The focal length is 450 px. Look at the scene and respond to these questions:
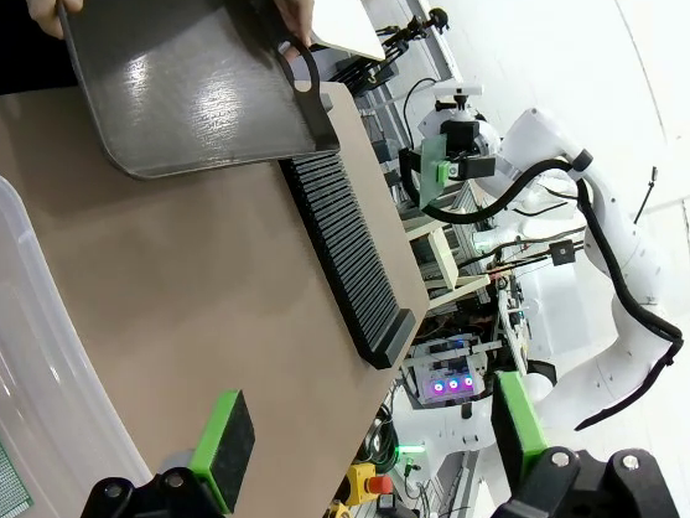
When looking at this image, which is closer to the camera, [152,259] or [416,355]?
[152,259]

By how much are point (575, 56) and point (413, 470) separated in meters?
3.84

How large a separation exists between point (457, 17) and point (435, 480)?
3.80 metres

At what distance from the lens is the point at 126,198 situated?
16.43 inches

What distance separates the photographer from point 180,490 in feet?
0.32

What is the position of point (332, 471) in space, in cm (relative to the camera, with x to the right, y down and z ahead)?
(-1.9, 30.2, 59.0)

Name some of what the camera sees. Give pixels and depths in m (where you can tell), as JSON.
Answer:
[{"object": "rack", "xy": [345, 248], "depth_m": 0.765}, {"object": "tray", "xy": [196, 73]}]

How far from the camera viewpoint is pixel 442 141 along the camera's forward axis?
0.63 meters

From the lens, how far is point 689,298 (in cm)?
371.0

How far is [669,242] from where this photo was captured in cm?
363.4

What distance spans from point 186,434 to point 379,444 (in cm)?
65.2

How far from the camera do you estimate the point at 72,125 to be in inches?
14.54

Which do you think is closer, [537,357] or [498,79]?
[537,357]

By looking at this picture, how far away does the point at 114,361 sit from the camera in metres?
0.36

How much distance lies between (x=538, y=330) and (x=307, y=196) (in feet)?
8.01

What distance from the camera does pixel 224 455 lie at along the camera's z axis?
0.400 feet

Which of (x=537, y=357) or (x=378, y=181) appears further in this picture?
(x=537, y=357)

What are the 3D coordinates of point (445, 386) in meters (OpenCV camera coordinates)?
(0.696, 0.883, 2.989)
